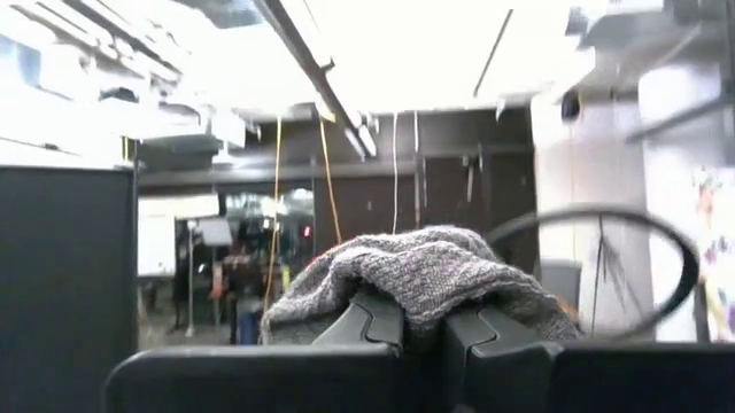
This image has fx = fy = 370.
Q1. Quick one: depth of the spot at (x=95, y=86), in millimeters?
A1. 3033 millimeters

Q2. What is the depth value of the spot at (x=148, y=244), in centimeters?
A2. 453.5 centimeters

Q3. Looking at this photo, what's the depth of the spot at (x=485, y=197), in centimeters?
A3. 461.5 centimeters

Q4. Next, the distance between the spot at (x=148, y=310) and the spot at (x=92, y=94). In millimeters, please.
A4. 2835 millimeters

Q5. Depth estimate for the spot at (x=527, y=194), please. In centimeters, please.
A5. 459.5 centimeters

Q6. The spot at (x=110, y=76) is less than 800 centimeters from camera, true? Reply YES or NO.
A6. YES

